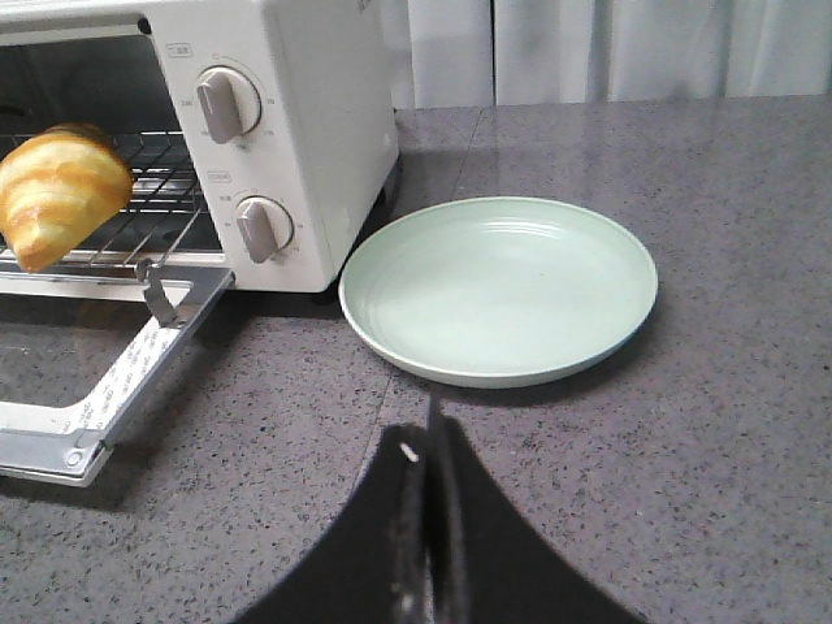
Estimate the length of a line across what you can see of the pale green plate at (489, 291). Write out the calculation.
Physical span: about 18.8 cm
Opposite edges: (339, 293), (655, 293)
Apparent span = 655 - 339 = 316 px
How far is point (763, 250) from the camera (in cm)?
44.0
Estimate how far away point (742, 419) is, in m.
0.32
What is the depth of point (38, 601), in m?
0.28
